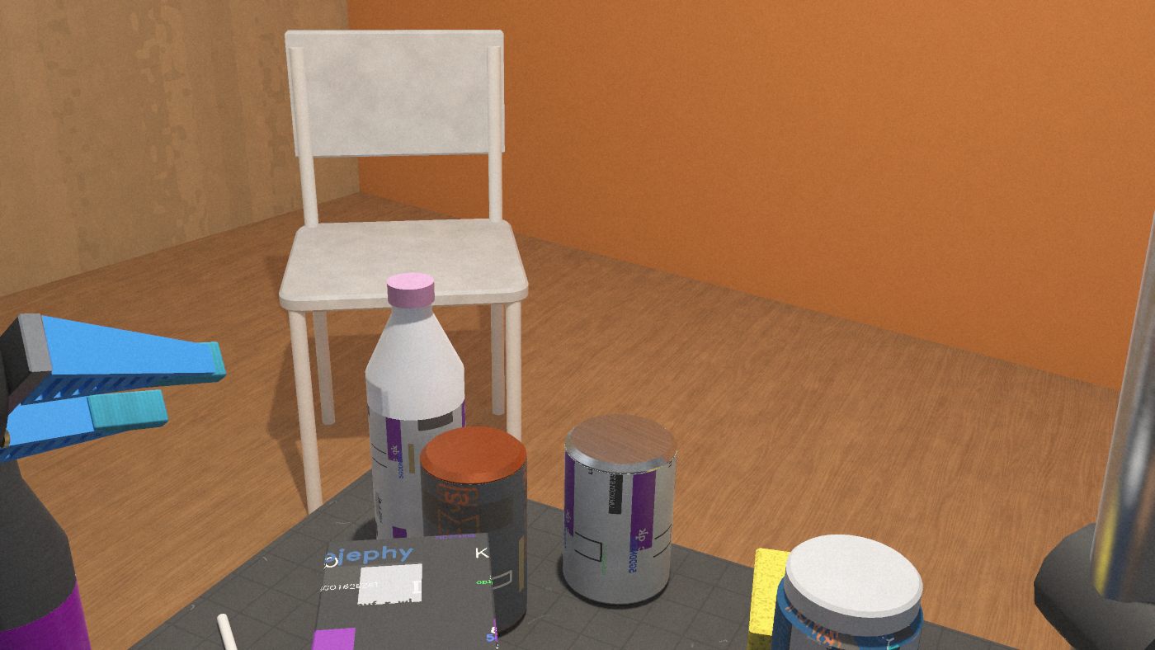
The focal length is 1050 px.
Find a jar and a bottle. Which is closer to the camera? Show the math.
Jar: pixel (847, 597), depth ≈ 51.0 cm
Bottle: pixel (409, 402), depth ≈ 67.4 cm
Compare the depths: 51.0 < 67.4
Answer: jar
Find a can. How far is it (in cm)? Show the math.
Pixel: (482, 500)
Edges: (423, 530), (526, 530)
Span in the image = 526 - 423 = 103 px
Actual span ≈ 6.4 cm
Distance from the camera = focal length * actual span / span in the image = 1050 * 6.4 / 103 = 65.2 cm
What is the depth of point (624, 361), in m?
2.671
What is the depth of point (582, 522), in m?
0.685
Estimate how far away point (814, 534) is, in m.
1.990
